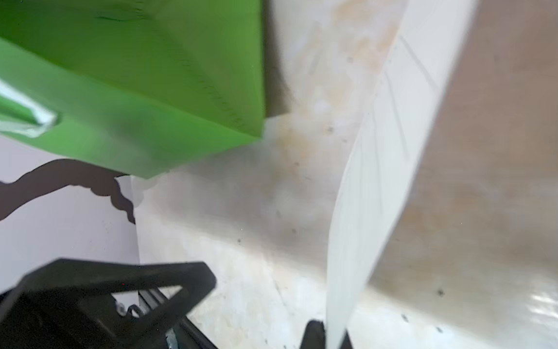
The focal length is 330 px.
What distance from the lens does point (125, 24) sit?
0.618ft

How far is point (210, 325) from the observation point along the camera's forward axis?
0.389 m

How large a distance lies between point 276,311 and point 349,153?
0.470 feet

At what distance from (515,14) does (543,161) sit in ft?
0.150

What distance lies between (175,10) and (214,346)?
0.326 meters

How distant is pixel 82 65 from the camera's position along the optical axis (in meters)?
0.158

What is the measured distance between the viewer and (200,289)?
0.185 m

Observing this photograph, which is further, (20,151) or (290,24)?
(20,151)

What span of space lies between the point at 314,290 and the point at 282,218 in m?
0.051

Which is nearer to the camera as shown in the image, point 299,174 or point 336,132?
point 336,132

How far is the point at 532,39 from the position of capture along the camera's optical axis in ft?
0.298

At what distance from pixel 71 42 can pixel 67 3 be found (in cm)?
4.0

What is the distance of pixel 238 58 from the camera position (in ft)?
0.648

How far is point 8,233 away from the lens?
2.213 ft

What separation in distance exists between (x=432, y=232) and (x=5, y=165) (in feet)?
2.549

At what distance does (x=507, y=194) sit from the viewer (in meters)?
0.104

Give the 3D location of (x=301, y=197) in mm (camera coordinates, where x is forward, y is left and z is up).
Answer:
(212, -16, -13)

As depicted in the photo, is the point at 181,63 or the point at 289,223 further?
the point at 289,223

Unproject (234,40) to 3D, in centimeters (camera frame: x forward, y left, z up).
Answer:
(19.8, 2.5, 7.5)

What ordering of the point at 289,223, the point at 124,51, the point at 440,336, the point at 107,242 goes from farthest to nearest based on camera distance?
1. the point at 107,242
2. the point at 289,223
3. the point at 124,51
4. the point at 440,336

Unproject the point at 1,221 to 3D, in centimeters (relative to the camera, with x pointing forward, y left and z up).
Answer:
(67.1, 48.4, -7.6)

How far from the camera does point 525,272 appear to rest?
10.2 centimetres

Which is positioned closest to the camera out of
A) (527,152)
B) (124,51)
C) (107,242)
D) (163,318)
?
(527,152)
